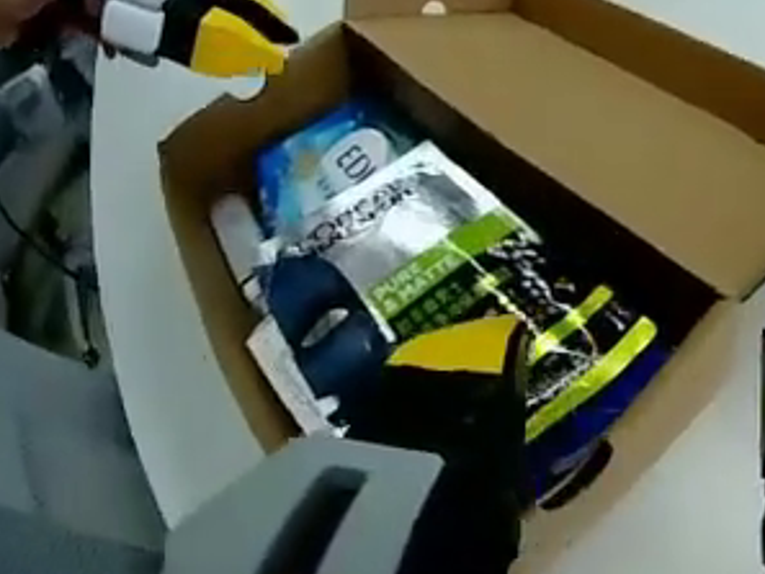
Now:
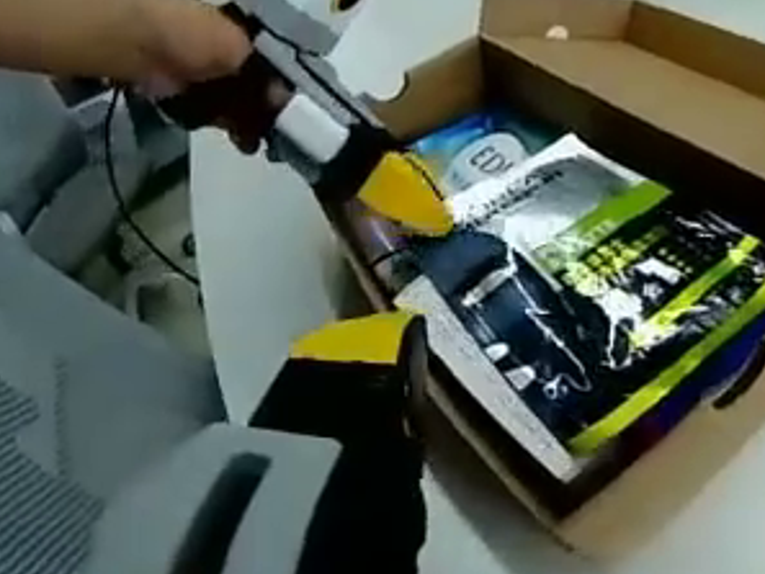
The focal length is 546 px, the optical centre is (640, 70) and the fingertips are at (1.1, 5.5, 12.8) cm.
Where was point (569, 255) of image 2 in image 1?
[406, 297]
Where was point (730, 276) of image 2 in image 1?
[579, 334]
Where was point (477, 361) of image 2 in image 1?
[313, 415]
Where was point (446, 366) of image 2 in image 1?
[293, 418]
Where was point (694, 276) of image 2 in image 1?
[537, 330]
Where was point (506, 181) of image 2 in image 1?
[355, 198]
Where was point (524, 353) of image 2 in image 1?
[354, 409]
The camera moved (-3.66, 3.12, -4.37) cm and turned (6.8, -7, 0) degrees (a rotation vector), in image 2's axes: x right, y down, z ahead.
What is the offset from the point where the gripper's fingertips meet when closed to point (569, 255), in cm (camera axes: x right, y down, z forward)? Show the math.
Same point in image 1: (406, 297)
Lens distortion: too large to triangulate
Estimated depth ≈ 23.0 cm
Right of the camera ≈ -3.1 cm
Down from the camera ≈ 8.2 cm
From the fingertips = (right, down, depth) - fingertips = (-3.1, 8.2, 23.0) - (1.1, 5.5, 12.8) = (-4.2, 2.7, 10.2) cm
Would closing now pinch that exact spot? no
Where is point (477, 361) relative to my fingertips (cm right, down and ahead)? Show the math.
Same point in image 1: (313, 415)
Lens distortion: too large to triangulate
Estimated depth ≈ 18.4 cm
Right of the camera ≈ -6.3 cm
Down from the camera ≈ 11.3 cm
From the fingertips = (right, down, depth) - fingertips = (-6.3, 11.3, 18.4) - (1.1, 5.5, 12.8) = (-7.4, 5.8, 5.6) cm
Would closing now pinch that exact spot? no
